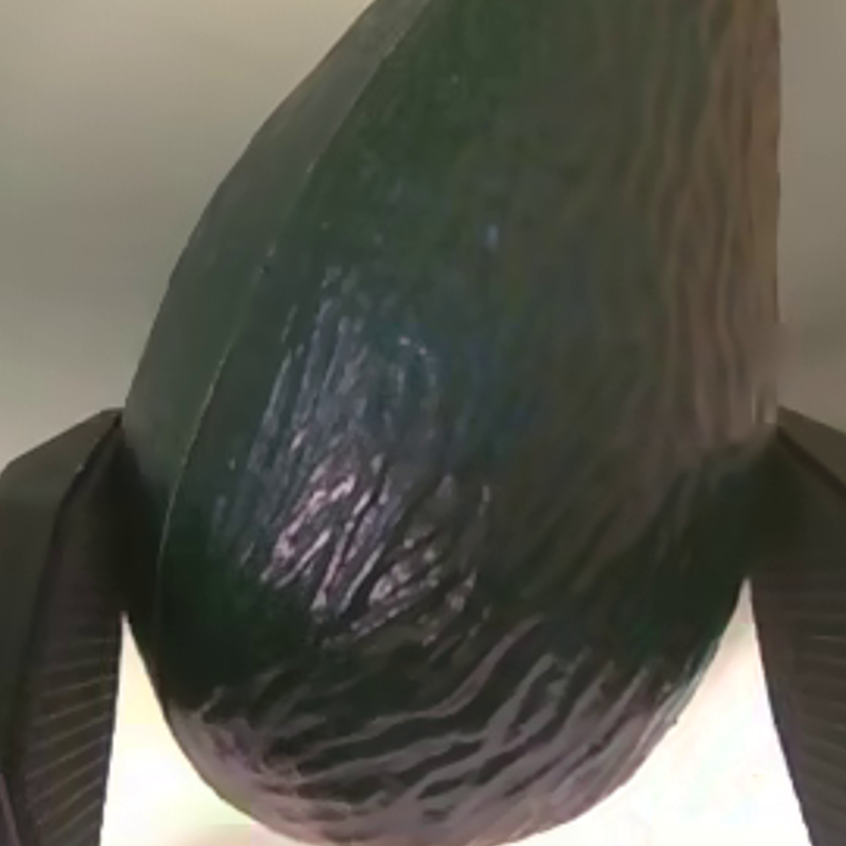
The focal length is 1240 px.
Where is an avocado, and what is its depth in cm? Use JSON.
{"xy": [452, 412], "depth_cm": 10.0}
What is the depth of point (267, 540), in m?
0.10
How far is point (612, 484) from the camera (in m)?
0.10
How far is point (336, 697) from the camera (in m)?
0.10
